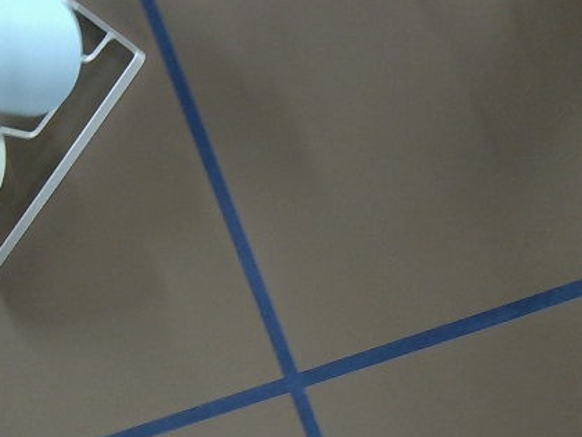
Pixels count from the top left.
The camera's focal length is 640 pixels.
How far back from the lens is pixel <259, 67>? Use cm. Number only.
41.9
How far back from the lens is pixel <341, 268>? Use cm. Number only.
41.0
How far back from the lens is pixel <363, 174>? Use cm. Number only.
40.8
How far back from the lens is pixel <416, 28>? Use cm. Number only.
40.5
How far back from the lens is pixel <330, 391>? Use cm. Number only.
41.0
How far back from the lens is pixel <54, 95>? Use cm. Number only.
33.9
